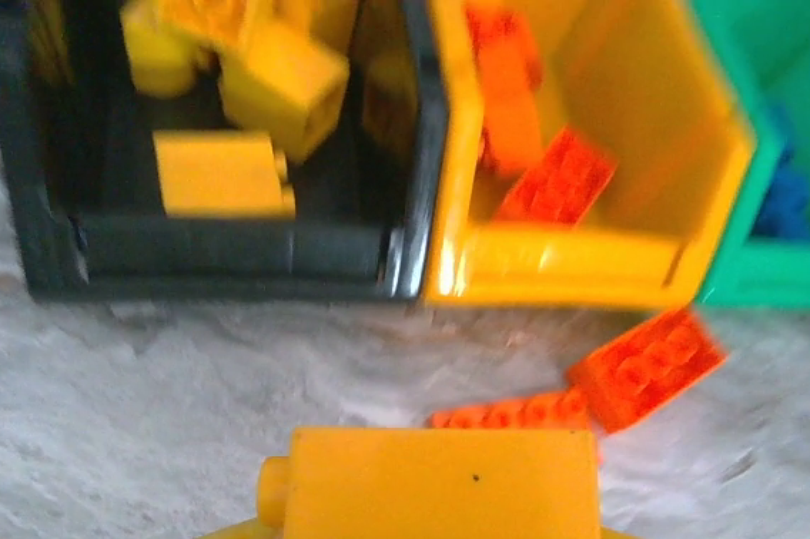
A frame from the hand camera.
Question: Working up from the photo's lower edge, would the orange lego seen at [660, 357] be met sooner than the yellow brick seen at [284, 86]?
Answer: yes

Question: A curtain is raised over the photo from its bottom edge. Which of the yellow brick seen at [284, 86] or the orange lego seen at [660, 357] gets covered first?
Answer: the orange lego

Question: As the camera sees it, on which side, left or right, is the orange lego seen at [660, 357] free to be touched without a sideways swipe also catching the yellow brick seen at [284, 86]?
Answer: right

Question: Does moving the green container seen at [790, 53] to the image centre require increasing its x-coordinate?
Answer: no

